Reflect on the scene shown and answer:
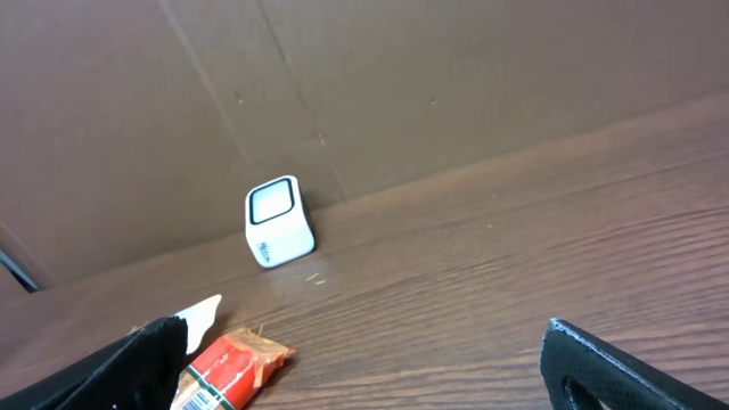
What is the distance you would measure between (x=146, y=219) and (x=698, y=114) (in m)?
0.940

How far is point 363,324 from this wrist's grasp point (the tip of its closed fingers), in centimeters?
29.0

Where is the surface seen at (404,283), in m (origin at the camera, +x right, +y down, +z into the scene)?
(0.048, 0.087, 0.404)

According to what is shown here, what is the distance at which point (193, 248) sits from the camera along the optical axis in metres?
0.735

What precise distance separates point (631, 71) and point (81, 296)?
1.037 metres

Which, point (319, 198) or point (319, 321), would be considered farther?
point (319, 198)

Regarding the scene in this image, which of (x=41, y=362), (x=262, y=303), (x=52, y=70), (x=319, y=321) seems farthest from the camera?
(x=52, y=70)

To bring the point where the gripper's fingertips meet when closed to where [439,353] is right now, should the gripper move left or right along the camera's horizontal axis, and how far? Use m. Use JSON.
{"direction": "right", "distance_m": 0.065}

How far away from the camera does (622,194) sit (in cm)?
40.1

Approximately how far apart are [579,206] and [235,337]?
0.396m

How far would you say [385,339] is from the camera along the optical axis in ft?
1.125

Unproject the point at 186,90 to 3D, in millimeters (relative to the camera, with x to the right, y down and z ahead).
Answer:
(-294, -190, 617)

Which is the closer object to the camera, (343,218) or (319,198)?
(343,218)

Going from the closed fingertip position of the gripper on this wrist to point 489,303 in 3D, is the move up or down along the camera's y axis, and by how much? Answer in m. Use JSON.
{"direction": "down", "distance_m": 0.056}

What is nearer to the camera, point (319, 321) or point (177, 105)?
point (319, 321)

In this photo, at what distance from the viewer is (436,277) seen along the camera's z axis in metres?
0.394

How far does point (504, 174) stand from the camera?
21.08 inches

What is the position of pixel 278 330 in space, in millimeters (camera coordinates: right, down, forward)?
(-92, 142, 412)

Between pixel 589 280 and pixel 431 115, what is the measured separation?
35.4 centimetres

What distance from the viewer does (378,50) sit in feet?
1.821

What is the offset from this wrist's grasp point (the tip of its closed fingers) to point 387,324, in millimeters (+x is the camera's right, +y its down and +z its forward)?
(26, 82, 265)

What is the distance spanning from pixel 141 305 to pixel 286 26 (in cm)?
49.9

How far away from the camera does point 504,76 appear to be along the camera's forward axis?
1.807 feet

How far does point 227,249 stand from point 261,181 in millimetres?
138

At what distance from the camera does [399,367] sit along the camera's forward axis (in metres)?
0.311

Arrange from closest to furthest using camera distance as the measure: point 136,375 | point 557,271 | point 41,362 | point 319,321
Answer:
point 136,375
point 557,271
point 319,321
point 41,362

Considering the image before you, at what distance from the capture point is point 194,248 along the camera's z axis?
732 mm
